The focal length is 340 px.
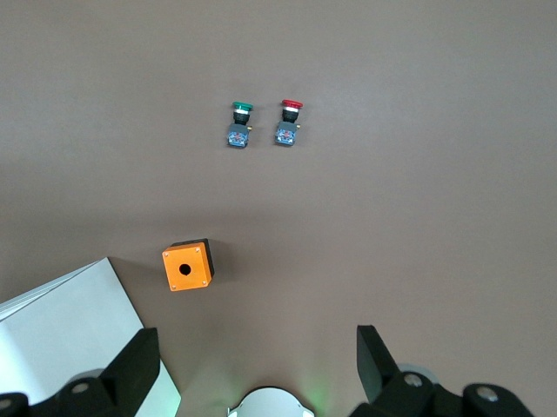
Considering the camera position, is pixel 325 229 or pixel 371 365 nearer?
pixel 371 365

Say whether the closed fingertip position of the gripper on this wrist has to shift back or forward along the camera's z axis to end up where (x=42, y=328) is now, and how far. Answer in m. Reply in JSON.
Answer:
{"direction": "forward", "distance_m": 0.301}

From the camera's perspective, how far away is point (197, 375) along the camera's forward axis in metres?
0.731

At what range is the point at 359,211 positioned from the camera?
658 mm

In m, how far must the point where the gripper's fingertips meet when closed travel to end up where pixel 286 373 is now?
0.634

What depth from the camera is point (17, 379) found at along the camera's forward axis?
1.341ft

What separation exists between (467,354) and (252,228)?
20.82 inches

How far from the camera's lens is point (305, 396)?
734 mm

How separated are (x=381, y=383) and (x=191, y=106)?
0.608 metres

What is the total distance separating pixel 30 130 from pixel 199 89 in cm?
34.1

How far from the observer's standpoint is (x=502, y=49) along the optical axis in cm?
59.8

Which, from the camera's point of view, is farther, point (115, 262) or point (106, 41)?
point (115, 262)

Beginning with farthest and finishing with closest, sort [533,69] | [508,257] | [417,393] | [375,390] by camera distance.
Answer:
1. [508,257]
2. [533,69]
3. [375,390]
4. [417,393]

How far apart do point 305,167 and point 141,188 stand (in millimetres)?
322

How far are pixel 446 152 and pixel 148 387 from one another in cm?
64.5

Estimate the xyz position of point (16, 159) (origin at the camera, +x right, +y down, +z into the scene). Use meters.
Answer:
(-0.515, -0.099, 0.652)

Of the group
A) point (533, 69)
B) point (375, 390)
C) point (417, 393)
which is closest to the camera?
point (417, 393)

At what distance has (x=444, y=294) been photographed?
2.248ft

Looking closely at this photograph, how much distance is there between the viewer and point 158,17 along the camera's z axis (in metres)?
0.601

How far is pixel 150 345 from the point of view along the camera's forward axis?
0.141 m

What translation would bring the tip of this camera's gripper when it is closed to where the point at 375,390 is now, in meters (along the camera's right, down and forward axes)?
(0.045, 0.006, -0.042)

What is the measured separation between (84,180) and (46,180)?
77 millimetres

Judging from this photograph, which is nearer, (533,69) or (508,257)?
(533,69)

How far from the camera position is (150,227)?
67.2 cm

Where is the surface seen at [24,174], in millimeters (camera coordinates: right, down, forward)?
(-504, -71, 657)

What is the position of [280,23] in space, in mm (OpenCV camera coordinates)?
(0, -335, 599)

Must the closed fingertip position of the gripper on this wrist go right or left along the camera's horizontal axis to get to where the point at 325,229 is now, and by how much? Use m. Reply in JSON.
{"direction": "right", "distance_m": 0.099}
